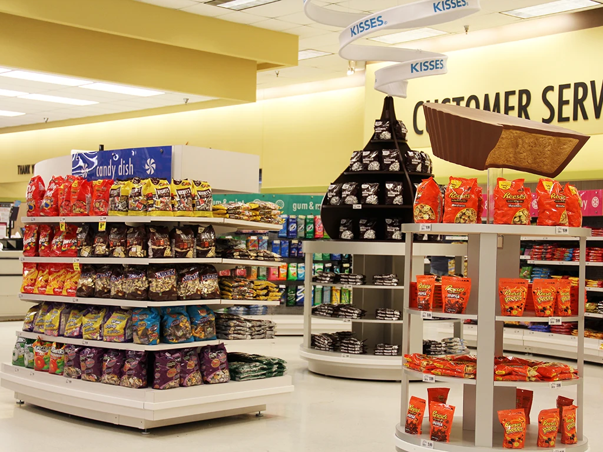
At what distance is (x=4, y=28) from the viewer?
31.4ft

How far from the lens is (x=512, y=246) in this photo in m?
4.17

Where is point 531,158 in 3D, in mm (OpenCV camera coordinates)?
(1228, -363, 3997)

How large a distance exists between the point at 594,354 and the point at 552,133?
17.9 ft

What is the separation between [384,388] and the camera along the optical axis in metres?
6.99

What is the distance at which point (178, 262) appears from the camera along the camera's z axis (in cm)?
531

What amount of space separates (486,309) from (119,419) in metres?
2.75

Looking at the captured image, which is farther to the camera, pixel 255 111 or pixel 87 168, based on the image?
pixel 255 111

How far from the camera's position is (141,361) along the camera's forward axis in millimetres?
5127

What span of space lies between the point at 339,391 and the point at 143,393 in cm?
230

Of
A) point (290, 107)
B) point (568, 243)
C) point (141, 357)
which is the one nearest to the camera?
point (141, 357)

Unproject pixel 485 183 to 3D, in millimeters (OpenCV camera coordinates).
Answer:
(2495, -579, 10158)

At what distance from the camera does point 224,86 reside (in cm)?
1113

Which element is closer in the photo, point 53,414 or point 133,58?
point 53,414

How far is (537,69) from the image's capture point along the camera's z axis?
9.94 m

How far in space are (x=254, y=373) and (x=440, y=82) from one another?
268 inches

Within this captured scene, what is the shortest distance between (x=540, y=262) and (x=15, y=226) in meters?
13.1

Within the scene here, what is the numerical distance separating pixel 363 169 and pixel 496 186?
359 centimetres

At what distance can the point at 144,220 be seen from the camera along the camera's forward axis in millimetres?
5083

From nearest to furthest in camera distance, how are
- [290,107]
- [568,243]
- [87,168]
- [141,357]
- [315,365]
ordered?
[141,357] → [87,168] → [315,365] → [568,243] → [290,107]

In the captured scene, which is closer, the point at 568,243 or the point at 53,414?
the point at 53,414

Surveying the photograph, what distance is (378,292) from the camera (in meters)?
7.69

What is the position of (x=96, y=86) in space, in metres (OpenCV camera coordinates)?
(-3.53, -2.41, 13.01)
